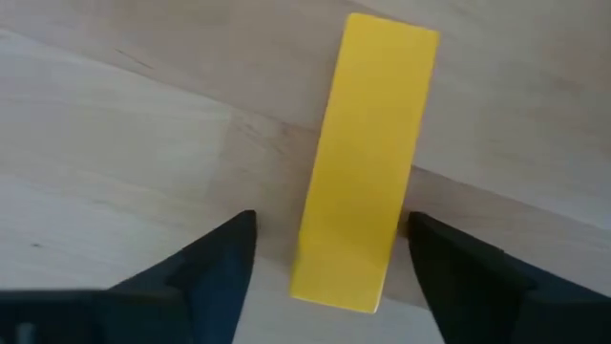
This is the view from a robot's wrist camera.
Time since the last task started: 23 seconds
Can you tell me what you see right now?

I see a long yellow block lying on a wooden surface, with my two dark gripper fingers on either side of its lower end.

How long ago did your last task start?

23 seconds ago

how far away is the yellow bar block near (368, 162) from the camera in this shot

8.7cm

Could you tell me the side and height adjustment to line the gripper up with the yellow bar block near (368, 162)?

0.7cm to the right, 2.7cm up

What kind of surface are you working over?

I'm working over a light wooden surface with visible grain and board seams.

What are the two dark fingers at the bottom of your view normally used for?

Gripping and holding objects

